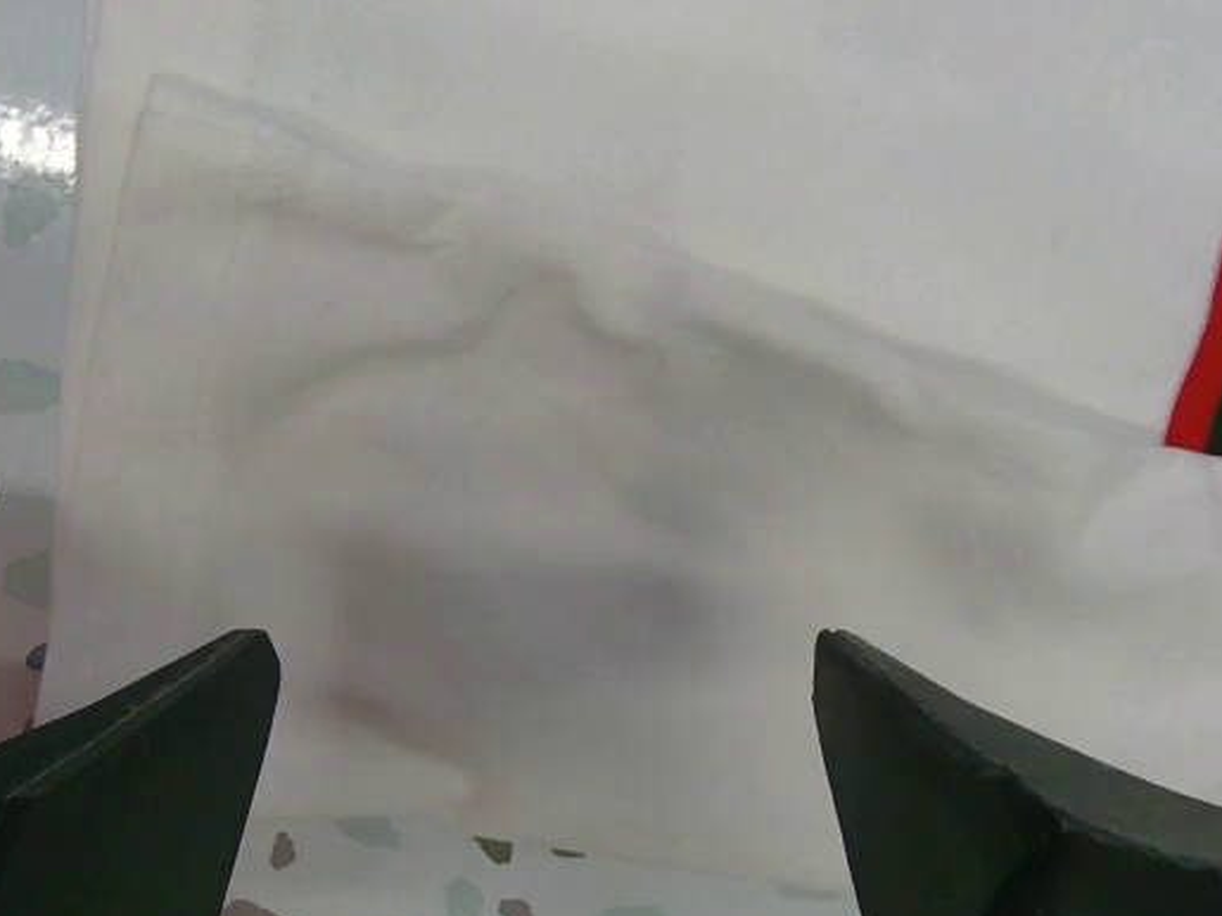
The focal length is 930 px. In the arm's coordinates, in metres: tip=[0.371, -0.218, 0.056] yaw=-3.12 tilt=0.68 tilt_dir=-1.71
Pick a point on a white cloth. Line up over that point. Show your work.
White cloth: at (542, 480)
Spot straight below the gripper: (523, 587)
Error right in the image ≈ 0.003 m
Error up in the image ≈ 0.022 m
Image right, in the arm's axes = (cos(yaw), sin(yaw)) = (cos(-3.12), sin(-3.12)) = (-1.000, -0.022)
Image up, in the arm's axes = (-sin(yaw), cos(yaw)) = (0.022, -1.000)
Move = error right · image right + error up · image up = 0.003 · (-1.000, -0.022) + 0.022 · (0.022, -1.000) = (-0.003, -0.022) m
New position = tip + move = (0.371, -0.218) + (-0.003, -0.022) = (0.368, -0.240) m
Length of the move = √((-0.003)² + (-0.022)²) = 0.022 m
Already lined up (within 0.02 m)? 0.022 ≥ 0.02, so no
